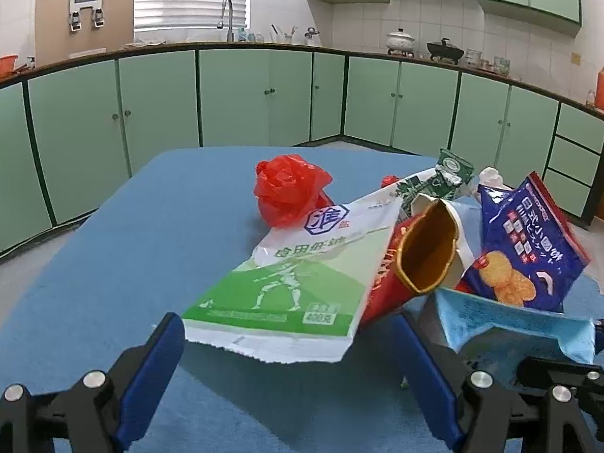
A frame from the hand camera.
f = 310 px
[request] What does the red plastic bag at pixel (287, 191) measure across?
[reply] 64 mm
[request] Out of the blue tablecloth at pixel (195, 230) and the red plastic bag at pixel (287, 191), which one is the farther away?
[reply] the blue tablecloth
[request] What's the camera's distance to the blue biscuit bag at pixel (525, 245)?
[reply] 178 mm
